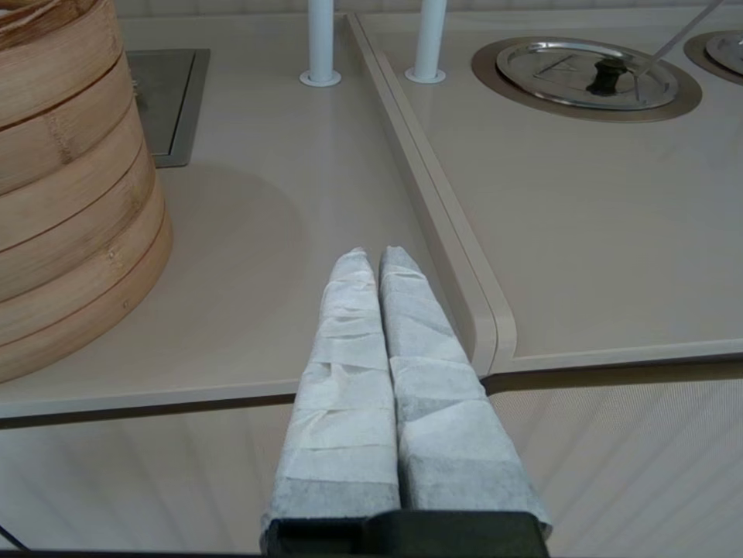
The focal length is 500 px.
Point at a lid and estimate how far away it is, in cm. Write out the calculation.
Pixel: (578, 72)
Edge pixels: (497, 61), (677, 87)
Size in pixels = √((677 − 497)² + (87 − 61)²) = 182 px
Physical size ≈ 19.6 cm
Depth = focal length × physical size ÷ size in pixels = 500 × 19.6 ÷ 182 = 53.8 cm
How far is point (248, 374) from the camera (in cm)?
30.8
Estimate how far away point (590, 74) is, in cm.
57.6
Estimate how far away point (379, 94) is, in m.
0.446
